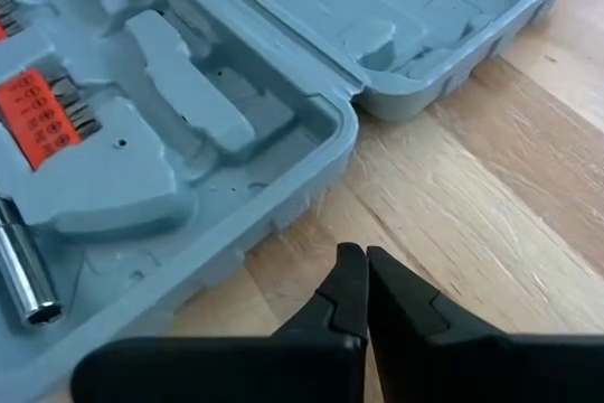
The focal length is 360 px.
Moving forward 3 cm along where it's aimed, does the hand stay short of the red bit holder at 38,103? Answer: yes
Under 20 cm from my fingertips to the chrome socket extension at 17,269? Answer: yes
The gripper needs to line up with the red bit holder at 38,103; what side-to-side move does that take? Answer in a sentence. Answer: The left/right displacement of the red bit holder at 38,103 relative to the tool tip is 0.12 m left.
